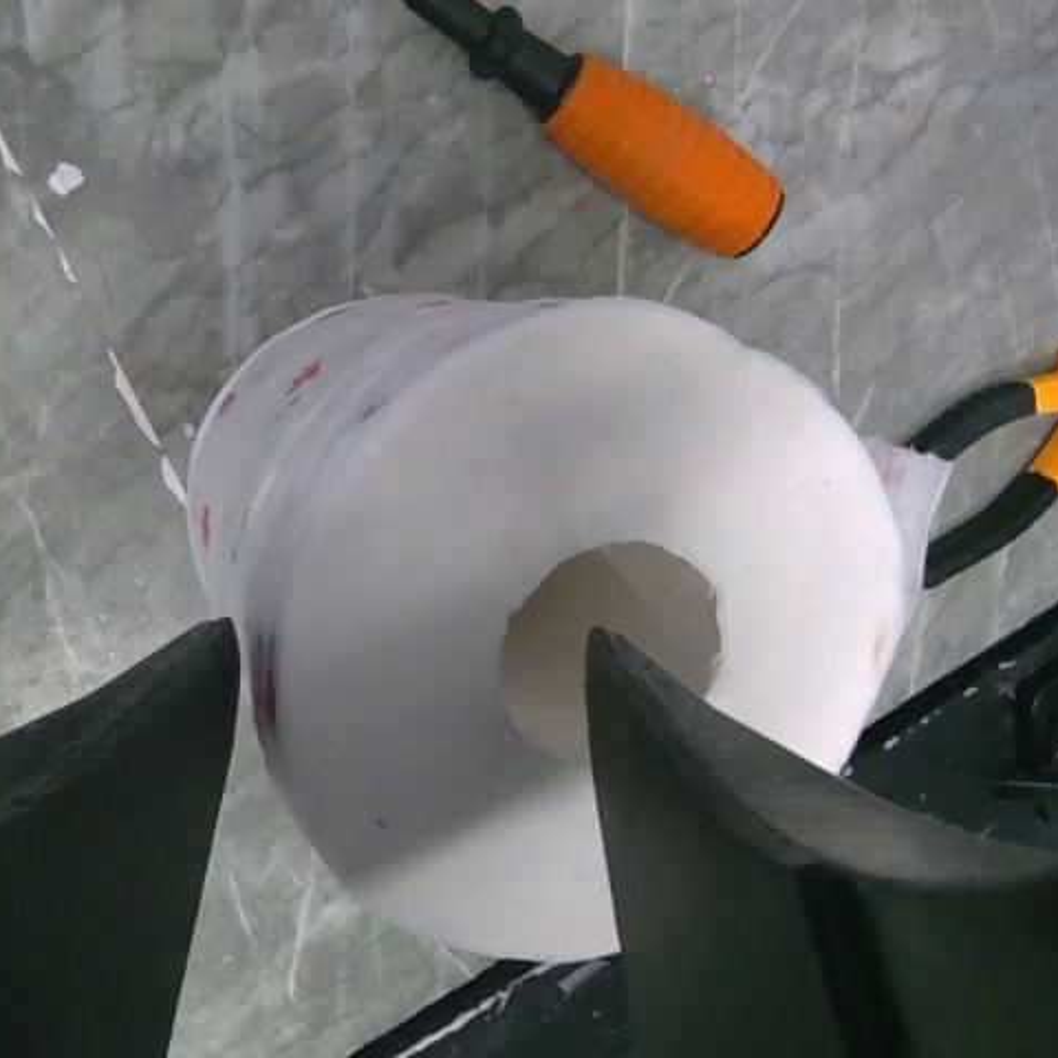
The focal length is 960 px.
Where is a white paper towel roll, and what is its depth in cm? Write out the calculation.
Position in the image: (501, 474)
Edge pixels: (277, 781), (783, 366)
Size in pixels = sqrt((783 - 277)^2 + (781 - 366)^2) = 654 px
Physical size ≈ 9.8 cm
Distance = focal length * physical size / size in pixels = 960 * 9.8 / 654 = 14.4 cm
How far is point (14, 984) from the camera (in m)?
0.071
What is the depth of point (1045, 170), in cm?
30.5
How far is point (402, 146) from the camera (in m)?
0.231
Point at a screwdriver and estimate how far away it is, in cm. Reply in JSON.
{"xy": [629, 133], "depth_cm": 22.6}
